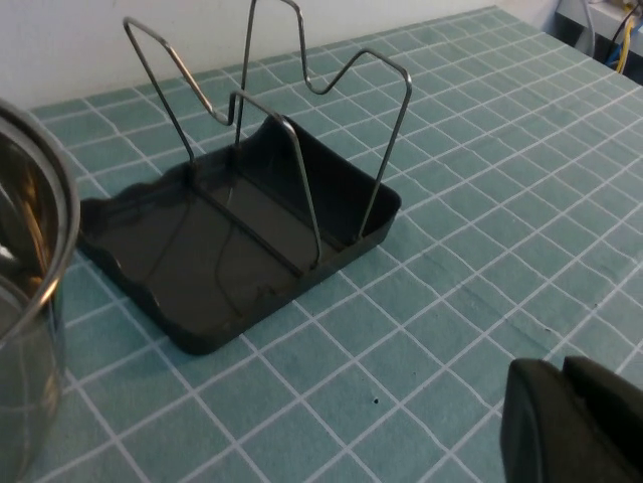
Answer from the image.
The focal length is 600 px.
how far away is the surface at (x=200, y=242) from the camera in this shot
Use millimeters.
Close to 479 mm.
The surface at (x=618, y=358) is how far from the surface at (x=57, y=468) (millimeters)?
Roughly 398 mm.
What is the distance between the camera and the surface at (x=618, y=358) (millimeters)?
The surface at (x=618, y=358) sits about 470 mm away.
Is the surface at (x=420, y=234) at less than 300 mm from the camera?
nope
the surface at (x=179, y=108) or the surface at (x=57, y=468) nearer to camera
The surface at (x=57, y=468) is closest.
